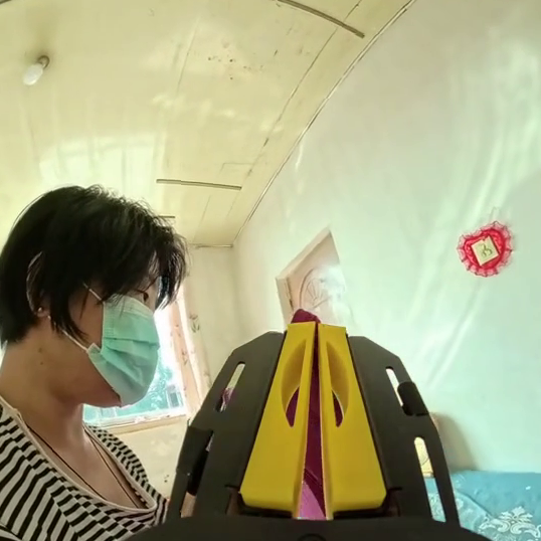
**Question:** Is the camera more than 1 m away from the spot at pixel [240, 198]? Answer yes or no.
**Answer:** yes

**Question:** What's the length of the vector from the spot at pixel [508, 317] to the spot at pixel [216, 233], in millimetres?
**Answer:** 3386 mm

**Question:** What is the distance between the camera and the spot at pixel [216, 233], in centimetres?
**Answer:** 374.7 cm

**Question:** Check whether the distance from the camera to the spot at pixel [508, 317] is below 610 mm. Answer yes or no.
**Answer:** no

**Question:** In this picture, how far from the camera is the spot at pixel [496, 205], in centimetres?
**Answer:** 96.7 cm

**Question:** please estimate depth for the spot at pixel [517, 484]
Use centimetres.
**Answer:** 60.8 cm

